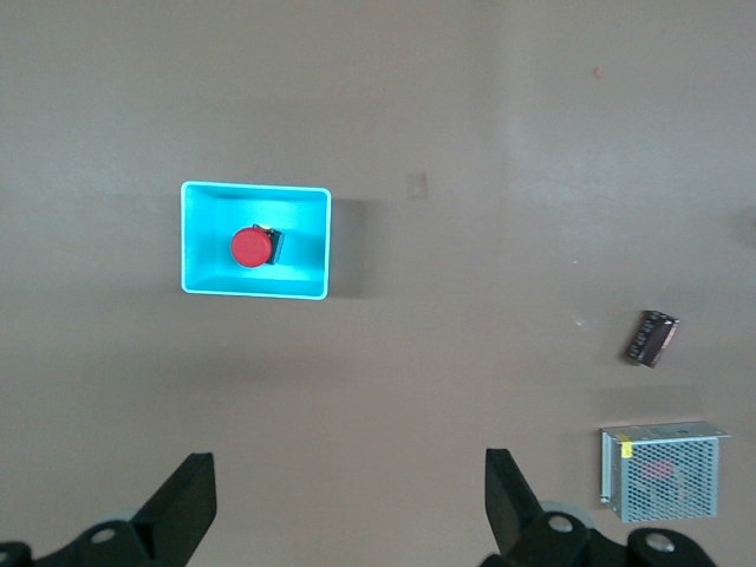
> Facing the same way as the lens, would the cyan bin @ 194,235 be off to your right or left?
left
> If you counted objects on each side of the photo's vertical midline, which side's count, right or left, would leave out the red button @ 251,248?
right
